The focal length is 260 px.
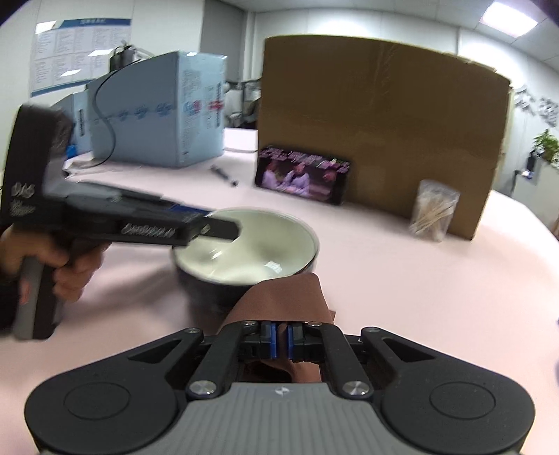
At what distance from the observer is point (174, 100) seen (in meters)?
0.466

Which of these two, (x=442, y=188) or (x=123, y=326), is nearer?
(x=123, y=326)

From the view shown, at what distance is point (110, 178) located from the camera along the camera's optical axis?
502 millimetres

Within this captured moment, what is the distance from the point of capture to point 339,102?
1.172 feet

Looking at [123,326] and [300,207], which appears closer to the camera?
[123,326]

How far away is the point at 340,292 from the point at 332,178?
227 mm

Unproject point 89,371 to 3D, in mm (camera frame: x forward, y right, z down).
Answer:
(51, -52, 34)

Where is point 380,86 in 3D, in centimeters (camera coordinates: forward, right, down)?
(31.6, 15.1, -24.3)

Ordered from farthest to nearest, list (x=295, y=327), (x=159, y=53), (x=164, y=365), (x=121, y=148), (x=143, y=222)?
(x=159, y=53) > (x=121, y=148) > (x=143, y=222) > (x=295, y=327) > (x=164, y=365)

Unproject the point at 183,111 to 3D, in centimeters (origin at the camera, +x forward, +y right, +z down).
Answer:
(49.1, -21.1, -30.2)

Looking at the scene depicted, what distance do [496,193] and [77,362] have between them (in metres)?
1.136

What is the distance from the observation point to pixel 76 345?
15.4 cm

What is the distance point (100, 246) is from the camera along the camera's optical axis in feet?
0.543

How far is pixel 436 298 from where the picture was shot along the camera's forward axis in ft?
0.777

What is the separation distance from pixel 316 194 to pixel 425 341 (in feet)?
0.961

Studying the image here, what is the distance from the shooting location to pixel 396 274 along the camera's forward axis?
0.269m

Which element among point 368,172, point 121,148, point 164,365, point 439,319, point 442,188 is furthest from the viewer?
point 121,148

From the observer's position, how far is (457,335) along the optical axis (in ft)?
0.631

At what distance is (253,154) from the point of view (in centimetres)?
68.9

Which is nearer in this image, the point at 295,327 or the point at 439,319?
the point at 295,327

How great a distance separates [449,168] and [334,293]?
27.6cm

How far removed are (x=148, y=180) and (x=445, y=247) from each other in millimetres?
561

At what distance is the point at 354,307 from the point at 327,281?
0.040 meters
